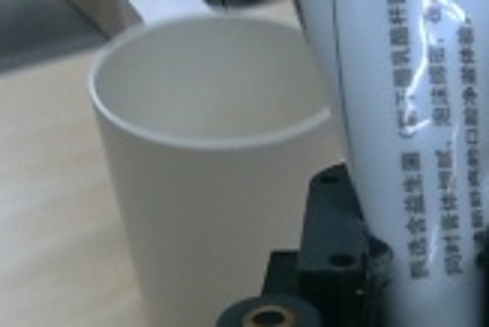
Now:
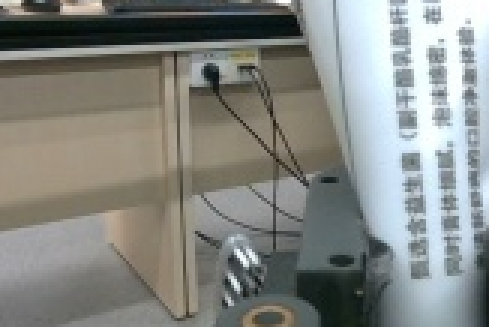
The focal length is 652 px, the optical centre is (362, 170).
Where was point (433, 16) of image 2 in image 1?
moved
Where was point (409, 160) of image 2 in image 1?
moved
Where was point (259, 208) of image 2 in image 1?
out of view
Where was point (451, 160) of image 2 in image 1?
moved
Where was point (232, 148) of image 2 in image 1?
out of view
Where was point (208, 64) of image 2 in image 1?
out of view
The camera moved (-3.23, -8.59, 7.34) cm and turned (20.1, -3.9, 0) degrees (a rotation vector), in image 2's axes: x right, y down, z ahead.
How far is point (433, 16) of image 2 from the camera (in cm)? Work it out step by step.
Same point in image 1: it moved, so can't triangulate
Depth ≈ 8.2 cm
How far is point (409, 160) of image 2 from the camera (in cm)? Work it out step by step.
Same point in image 1: it moved, so can't triangulate
Depth ≈ 8.5 cm
